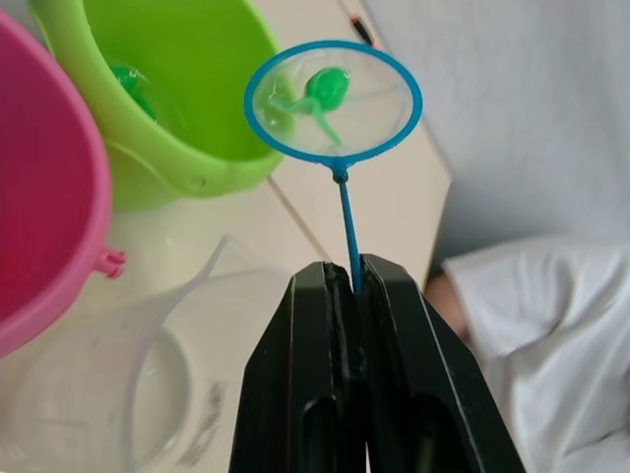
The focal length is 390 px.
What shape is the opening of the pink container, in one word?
Round
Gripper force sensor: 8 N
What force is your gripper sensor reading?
It reads 8 N.
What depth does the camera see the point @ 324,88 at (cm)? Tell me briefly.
The depth of the point @ 324,88 is 17.2 cm.
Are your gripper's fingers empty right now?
No, they are gripping a thin blue handle.
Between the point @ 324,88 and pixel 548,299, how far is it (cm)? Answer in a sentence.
The segment joining pixel 548,299 and the point @ 324,88 has a length of 57.0 cm.
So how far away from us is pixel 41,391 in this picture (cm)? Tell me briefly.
Along the camera's viewing axis, pixel 41,391 is 16.9 cm out.
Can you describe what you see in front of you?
My black gripper is holding a small blue-rimmed net with a shiny green object resting on it. Around it are a lime green bucket with something green inside, a bright pink container and a clear plastic container on a light surface. Someone in white clothing is partly visible on the right.
